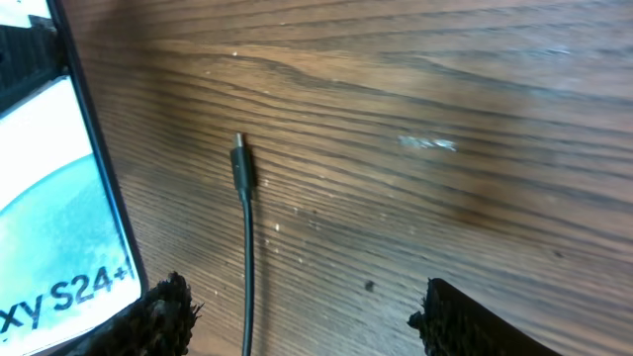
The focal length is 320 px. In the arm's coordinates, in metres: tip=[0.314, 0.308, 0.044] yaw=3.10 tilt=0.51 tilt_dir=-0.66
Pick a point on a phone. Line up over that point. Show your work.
Phone: pixel (46, 108)
Spot straight below the gripper: (362, 240)
Offset right in the image ≈ -0.107 m
Offset up in the image ≈ 0.057 m
Image right, in the arm's axes = (cos(yaw), sin(yaw)) = (cos(3.10), sin(3.10)) = (-0.999, 0.042)
Image up, in the arm's axes = (-sin(yaw), cos(yaw)) = (-0.042, -0.999)
Move = offset right · image right + offset up · image up = -0.107 · (-0.999, 0.042) + 0.057 · (-0.042, -0.999) = (0.104, -0.061) m
Target = tip + move = (0.314, 0.308) + (0.104, -0.061) = (0.418, 0.247) m
Distance to move = √(0.104² + (-0.061)²) = 0.121 m
Lined up to begin with (within 0.02 m)? 0.121 ≥ 0.02, so no
